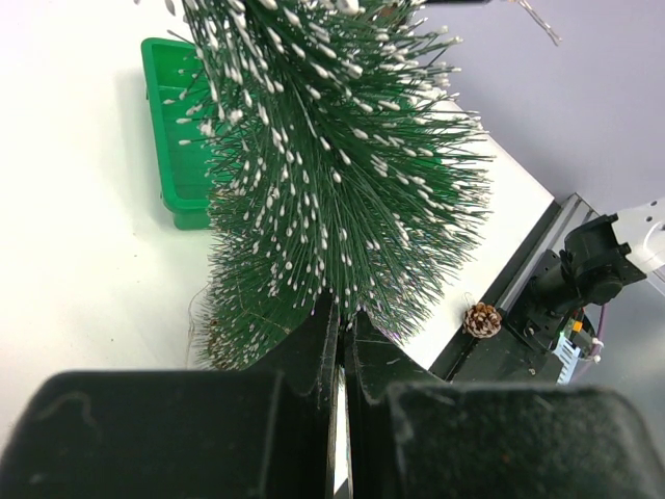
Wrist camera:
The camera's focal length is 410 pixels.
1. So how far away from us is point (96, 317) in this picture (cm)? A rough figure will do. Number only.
35
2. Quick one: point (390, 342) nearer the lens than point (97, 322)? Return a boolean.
true
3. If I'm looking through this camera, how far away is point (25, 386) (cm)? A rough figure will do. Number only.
31
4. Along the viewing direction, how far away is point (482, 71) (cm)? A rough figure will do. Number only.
78
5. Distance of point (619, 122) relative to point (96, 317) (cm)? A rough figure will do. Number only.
82
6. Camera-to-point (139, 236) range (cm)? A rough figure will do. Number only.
41
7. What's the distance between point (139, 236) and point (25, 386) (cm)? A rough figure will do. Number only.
16
